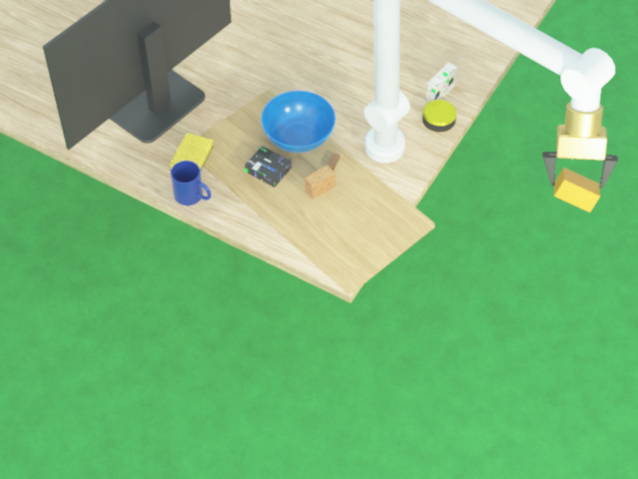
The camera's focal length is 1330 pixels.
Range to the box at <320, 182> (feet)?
10.4 feet

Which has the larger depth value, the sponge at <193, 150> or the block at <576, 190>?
the sponge

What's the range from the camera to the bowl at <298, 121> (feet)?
11.0 feet

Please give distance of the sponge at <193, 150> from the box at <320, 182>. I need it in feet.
1.1 feet

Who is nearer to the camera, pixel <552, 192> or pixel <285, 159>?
pixel <285, 159>

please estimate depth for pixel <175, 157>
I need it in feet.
10.7 feet

